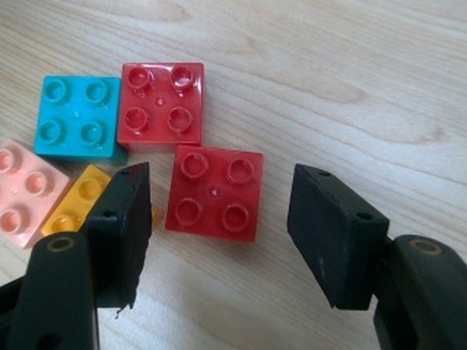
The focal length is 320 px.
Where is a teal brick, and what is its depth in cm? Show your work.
Position in the image: (76, 115)
Edge pixels: (75, 158), (77, 76)
Size in pixels = sqrt((77 - 75)^2 + (158 - 76)^2) = 82 px
True size: about 3.3 cm
Depth = focal length * true size / size in pixels = 320 * 3.3 / 82 = 12.9 cm
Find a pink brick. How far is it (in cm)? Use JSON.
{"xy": [12, 191], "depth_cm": 11.8}
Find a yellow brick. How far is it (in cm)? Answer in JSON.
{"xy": [73, 209], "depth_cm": 11.5}
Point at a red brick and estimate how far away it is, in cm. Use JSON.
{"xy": [212, 181], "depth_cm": 10.9}
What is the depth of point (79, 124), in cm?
12.1
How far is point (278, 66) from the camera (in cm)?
13.6
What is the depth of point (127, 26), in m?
0.146
